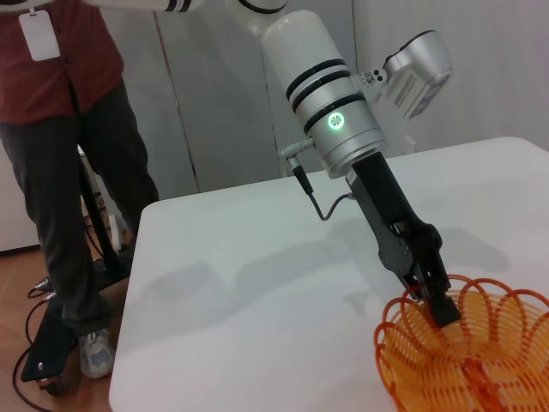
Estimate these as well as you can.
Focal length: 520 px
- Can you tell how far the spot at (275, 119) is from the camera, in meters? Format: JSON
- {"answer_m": 2.15}
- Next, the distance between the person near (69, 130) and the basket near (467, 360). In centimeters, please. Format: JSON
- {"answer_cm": 123}
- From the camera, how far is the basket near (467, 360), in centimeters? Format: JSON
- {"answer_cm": 41}
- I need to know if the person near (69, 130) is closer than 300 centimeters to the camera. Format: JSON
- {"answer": true}
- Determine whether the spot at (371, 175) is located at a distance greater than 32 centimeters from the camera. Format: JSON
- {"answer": true}
